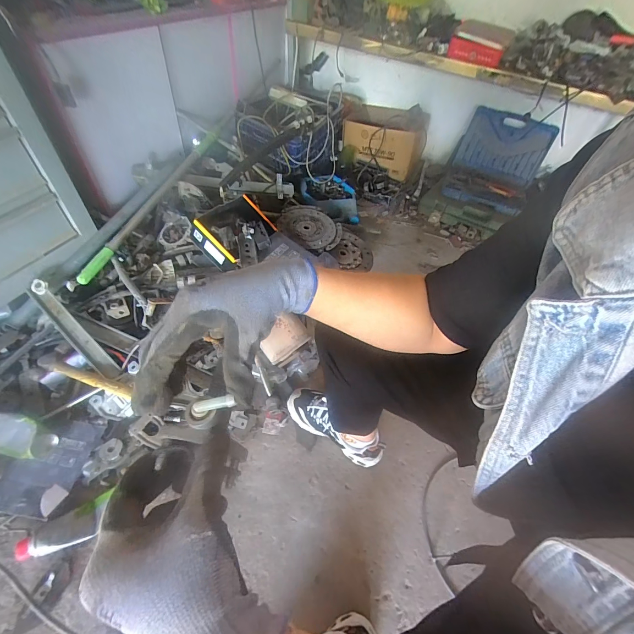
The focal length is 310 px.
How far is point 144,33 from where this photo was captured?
34.25 inches

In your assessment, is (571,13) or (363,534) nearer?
(363,534)

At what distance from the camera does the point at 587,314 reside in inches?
6.62

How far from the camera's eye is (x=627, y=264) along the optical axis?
0.514 ft

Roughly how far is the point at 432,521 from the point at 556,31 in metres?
1.716

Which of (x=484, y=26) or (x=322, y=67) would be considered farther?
(x=322, y=67)

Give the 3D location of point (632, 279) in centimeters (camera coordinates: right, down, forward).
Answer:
(15.5, -1.9, 15.5)

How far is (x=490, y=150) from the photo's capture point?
1.498 m

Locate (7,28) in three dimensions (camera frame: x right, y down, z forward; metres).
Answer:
(-0.611, -0.571, 0.636)

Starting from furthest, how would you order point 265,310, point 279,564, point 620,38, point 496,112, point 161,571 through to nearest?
point 496,112
point 620,38
point 279,564
point 265,310
point 161,571

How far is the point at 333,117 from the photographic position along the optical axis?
4.680 ft

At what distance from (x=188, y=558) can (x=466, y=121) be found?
1.965 metres

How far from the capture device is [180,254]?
0.970 metres

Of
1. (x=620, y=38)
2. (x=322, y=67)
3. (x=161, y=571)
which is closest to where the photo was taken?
(x=161, y=571)

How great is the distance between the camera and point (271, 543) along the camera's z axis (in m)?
0.656

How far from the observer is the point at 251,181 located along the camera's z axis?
1.198 metres

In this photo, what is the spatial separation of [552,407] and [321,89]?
6.542 feet

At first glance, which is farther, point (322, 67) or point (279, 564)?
point (322, 67)

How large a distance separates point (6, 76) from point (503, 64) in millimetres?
1493

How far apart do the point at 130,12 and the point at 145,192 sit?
0.433 meters

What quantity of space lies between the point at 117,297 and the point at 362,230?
0.897 metres

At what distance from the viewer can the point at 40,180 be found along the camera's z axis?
0.765m

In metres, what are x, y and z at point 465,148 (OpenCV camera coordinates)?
(0.733, -0.832, 1.566)
